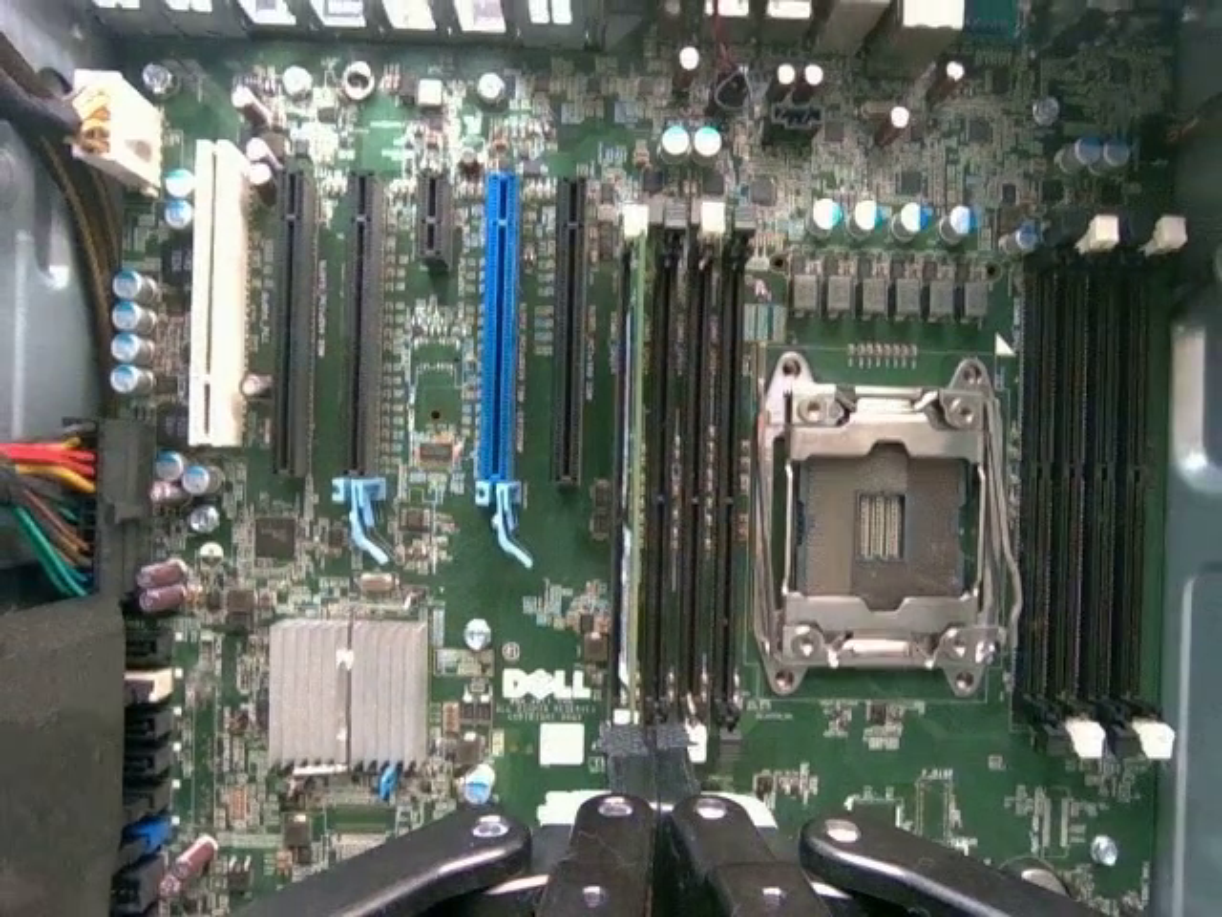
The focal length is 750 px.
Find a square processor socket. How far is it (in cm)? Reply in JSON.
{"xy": [884, 558], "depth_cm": 22.8}
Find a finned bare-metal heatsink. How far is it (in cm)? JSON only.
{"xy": [350, 679], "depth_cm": 22.0}
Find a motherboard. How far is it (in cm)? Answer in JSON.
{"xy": [694, 383], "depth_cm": 22.7}
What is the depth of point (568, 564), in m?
0.229
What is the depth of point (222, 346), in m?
0.216
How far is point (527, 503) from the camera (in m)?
0.229
